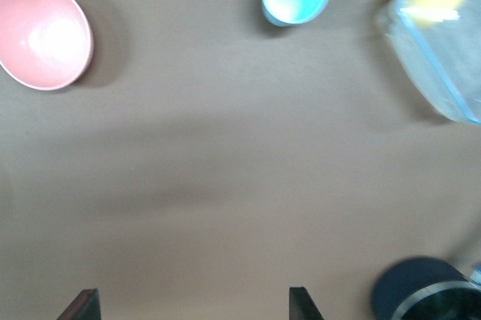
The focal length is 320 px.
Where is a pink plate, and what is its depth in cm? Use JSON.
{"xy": [38, 26], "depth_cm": 45.6}
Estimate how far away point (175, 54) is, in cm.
47.5
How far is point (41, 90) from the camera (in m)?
0.496
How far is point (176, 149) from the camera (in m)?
0.511
